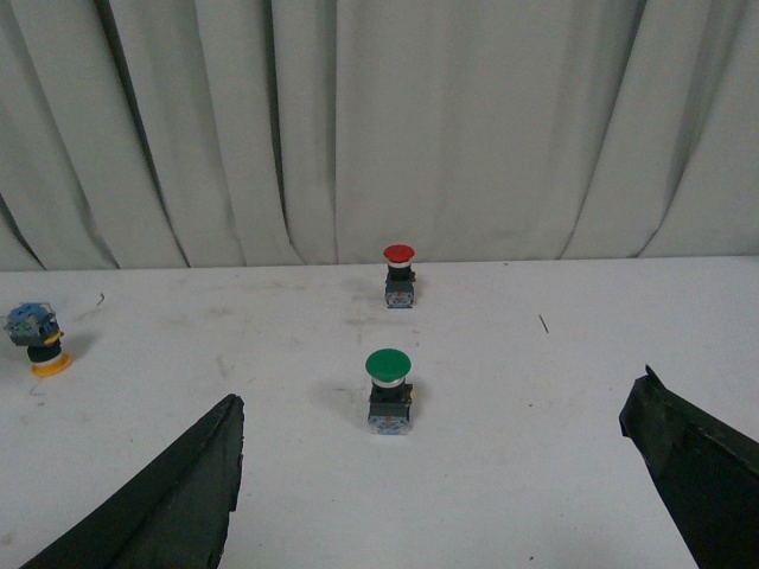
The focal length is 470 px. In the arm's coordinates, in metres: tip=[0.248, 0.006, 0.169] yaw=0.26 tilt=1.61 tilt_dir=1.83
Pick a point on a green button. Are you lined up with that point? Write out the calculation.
Green button: pixel (388, 364)
Spot straight below the gripper: below the picture
Offset right in the picture ≈ -0.008 m
Offset up in the picture ≈ 0.242 m
Picture right, in the arm's axes = (cos(yaw), sin(yaw)) = (cos(0.26), sin(0.26)) = (0.966, 0.257)
Picture up, in the arm's axes = (-sin(yaw), cos(yaw)) = (-0.257, 0.966)
Move = offset right × picture right + offset up × picture up = -0.008 × (0.966, 0.257) + 0.242 × (-0.257, 0.966) = (-0.070, 0.232) m
New position = tip + move = (0.248, 0.006) + (-0.070, 0.232) = (0.178, 0.238) m
Distance to move = √((-0.070)² + 0.232²) = 0.242 m
Lined up (within 0.02 m)? 0.242 ≥ 0.02, so no
